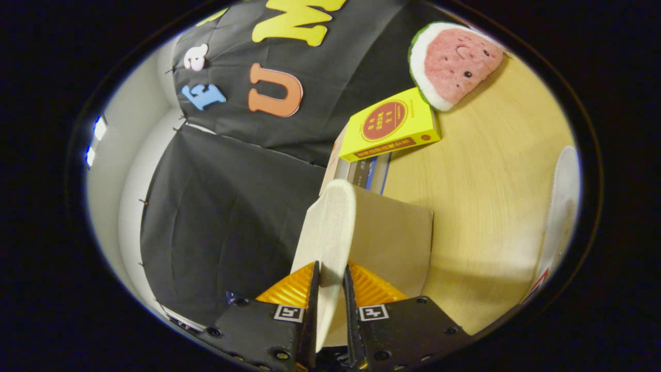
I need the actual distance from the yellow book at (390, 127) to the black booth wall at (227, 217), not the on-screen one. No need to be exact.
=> about 1.08 meters
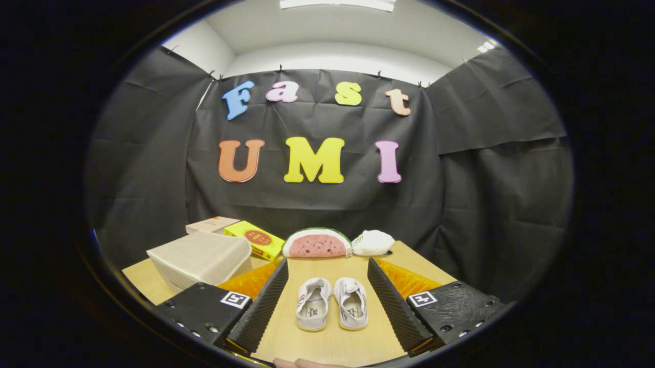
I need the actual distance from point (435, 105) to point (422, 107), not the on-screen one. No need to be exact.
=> about 0.13 meters
